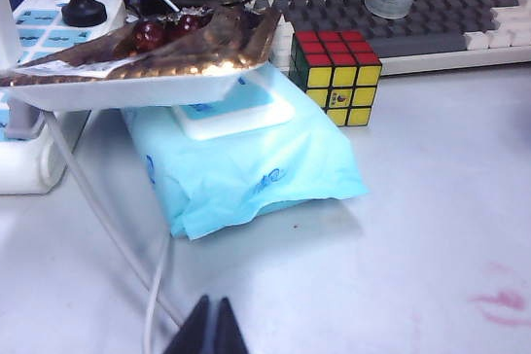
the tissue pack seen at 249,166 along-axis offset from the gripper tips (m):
0.141
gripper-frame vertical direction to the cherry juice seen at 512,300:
down
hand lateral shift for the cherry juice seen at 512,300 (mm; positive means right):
143
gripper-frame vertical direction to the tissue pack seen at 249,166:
down
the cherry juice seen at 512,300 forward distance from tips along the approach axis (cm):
9.6
